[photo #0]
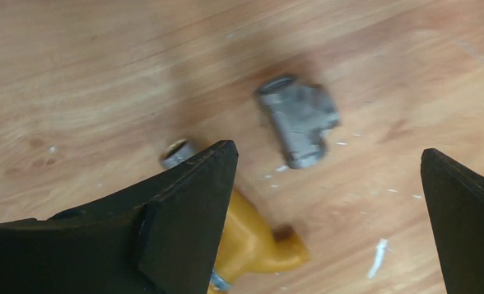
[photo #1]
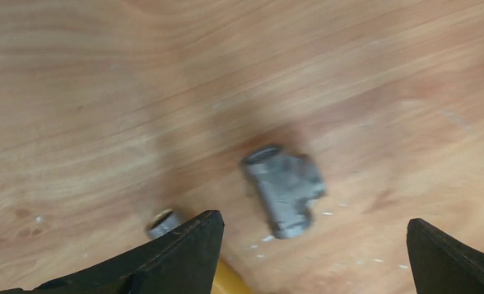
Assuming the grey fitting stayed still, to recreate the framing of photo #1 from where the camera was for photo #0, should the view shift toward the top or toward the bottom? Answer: Toward the top
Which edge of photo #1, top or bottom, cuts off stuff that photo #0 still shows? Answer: Bottom
